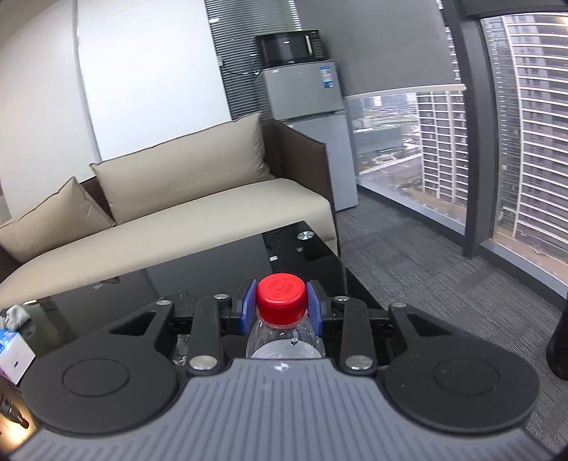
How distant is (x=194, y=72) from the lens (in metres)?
1.396

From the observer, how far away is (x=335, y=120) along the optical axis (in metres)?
1.604

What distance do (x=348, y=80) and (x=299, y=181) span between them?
833mm

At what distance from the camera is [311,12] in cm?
149.9

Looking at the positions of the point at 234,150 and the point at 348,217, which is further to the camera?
the point at 348,217

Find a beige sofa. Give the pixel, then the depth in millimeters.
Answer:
(170, 213), 1209 millimeters

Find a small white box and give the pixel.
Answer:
[14, 355]

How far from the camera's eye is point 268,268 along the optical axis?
21.00 inches

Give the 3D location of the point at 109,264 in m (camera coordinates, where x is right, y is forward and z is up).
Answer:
(-0.646, 0.828, -0.145)

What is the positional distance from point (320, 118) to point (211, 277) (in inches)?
53.47

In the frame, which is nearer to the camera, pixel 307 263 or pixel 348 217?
pixel 307 263

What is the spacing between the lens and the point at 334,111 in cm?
158.9

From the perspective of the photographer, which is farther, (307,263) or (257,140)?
(257,140)

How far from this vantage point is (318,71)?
1.462 meters

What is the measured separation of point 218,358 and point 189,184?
4.479 feet

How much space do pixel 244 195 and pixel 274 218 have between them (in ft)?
1.096

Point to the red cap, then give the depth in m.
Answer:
(280,301), 0.119 m

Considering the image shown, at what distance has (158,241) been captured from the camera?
923 millimetres

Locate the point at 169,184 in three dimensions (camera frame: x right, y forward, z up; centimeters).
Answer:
(-59.7, 129.1, 21.6)

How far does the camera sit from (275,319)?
12.3 cm
